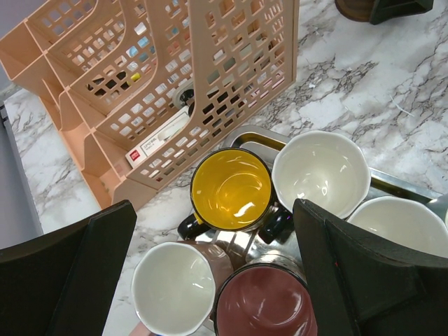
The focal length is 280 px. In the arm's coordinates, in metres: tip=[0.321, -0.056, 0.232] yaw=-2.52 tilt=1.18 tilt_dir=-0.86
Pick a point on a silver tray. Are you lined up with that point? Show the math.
Silver tray: at (243, 246)
Going straight down, the gripper lands at: (248, 227)
Error right in the image: about -0.020 m
Error up in the image: about -0.016 m
Image right, in the arm's axes = (cos(yaw), sin(yaw)) = (cos(-2.52), sin(-2.52)) = (-0.813, -0.582)
Image up, in the arm's axes = (-sin(yaw), cos(yaw)) = (0.582, -0.813)
Move = error right * image right + error up * image up = -0.020 * (-0.813, -0.582) + (-0.016) * (0.582, -0.813) = (0.007, 0.025) m
Target = tip + move = (0.321, -0.056) + (0.007, 0.025) = (0.328, -0.031) m
Length of the move = sqrt(0.007^2 + 0.025^2) = 0.026 m
Lined up (within 0.02 m)? 0.026 >= 0.02, so no
